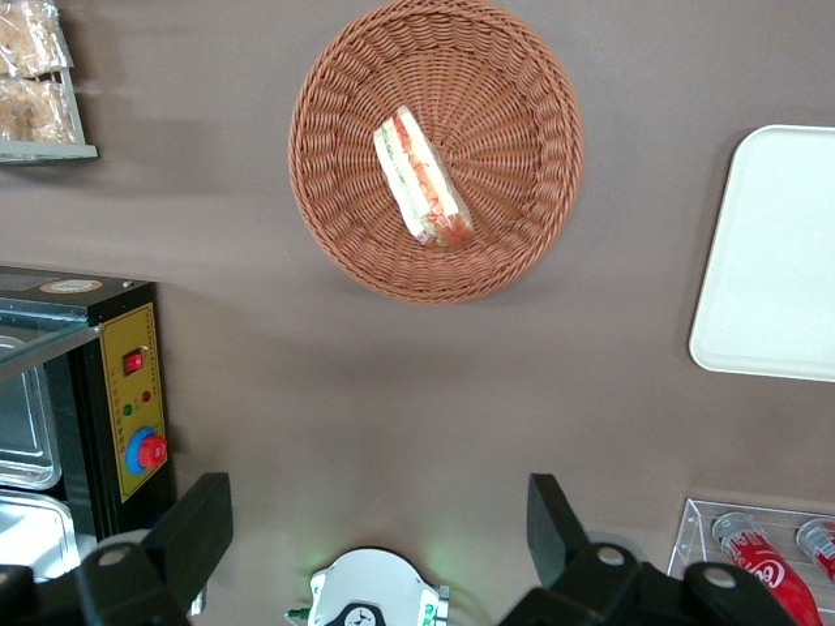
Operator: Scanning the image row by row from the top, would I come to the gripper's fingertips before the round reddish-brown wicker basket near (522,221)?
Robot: No
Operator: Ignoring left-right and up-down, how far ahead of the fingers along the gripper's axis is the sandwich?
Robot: 33.0 cm
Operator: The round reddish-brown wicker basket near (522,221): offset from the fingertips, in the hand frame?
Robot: Right by 12.4 cm, up by 9.4 cm and forward by 40.4 cm
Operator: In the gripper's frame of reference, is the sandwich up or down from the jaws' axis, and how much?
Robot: Up by 12.9 cm
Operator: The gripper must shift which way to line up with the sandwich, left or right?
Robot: Right
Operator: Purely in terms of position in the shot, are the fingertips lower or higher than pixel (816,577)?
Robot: Higher
